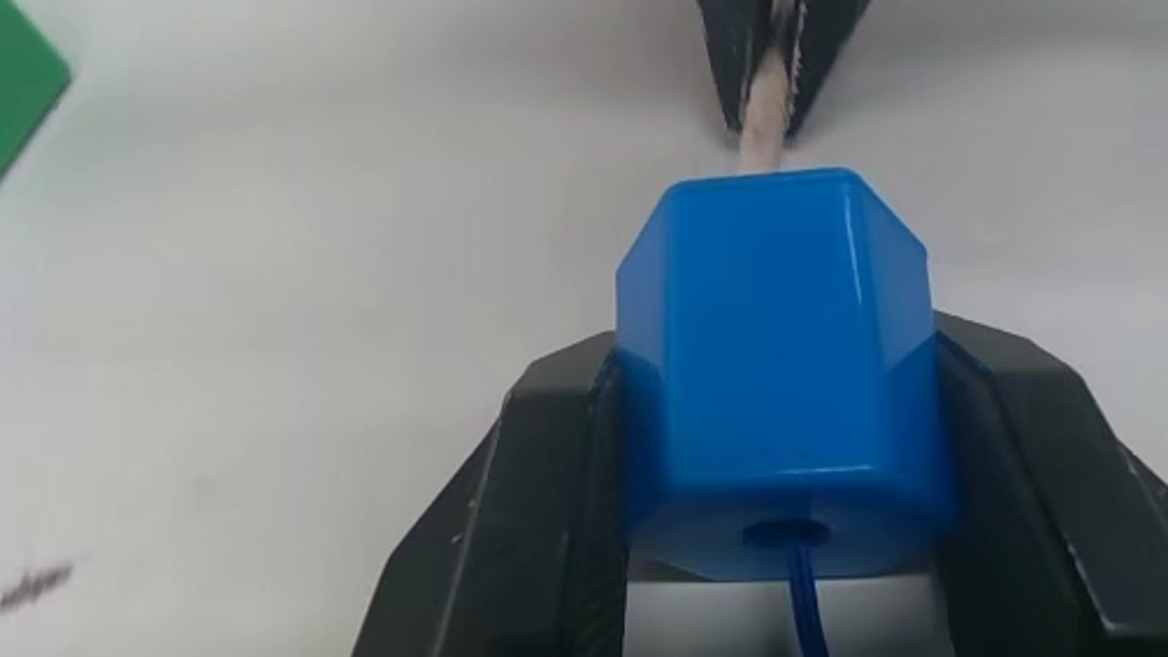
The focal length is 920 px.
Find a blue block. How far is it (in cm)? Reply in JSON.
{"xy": [786, 374], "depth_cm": 7.6}
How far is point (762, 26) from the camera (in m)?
0.115
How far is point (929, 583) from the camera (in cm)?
9.1
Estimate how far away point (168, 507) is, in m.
0.103
